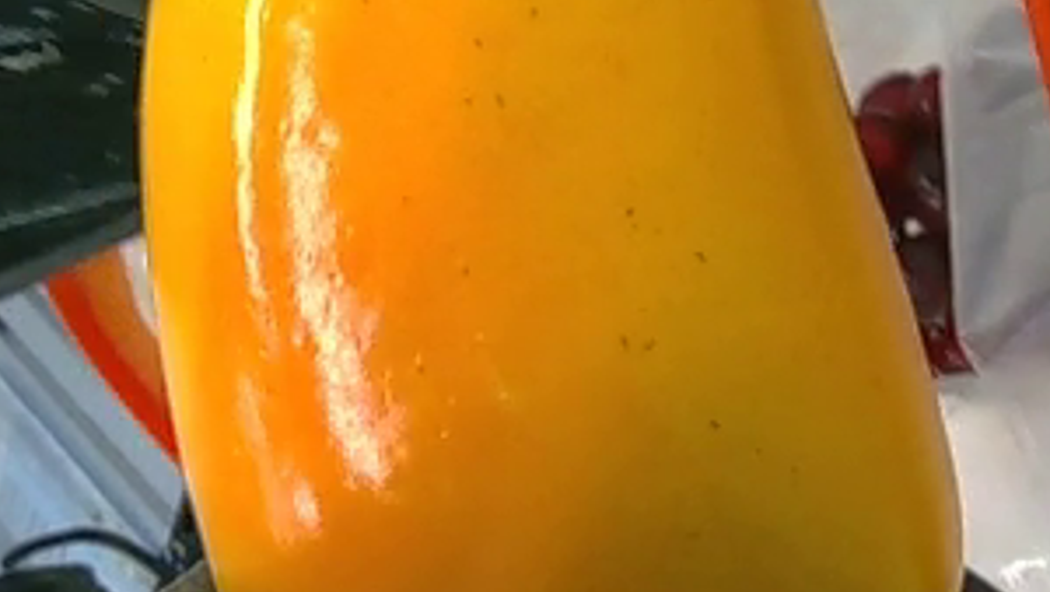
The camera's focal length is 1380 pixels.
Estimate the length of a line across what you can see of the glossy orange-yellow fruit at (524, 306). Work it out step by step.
Physical size: about 5.6 cm
Opposite edges: (177, 408), (876, 204)
Apparent size = sqrt((876 - 177)^2 + (408 - 204)^2) = 728 px
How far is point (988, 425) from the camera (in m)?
0.34
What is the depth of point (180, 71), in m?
0.10
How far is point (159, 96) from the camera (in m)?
0.10
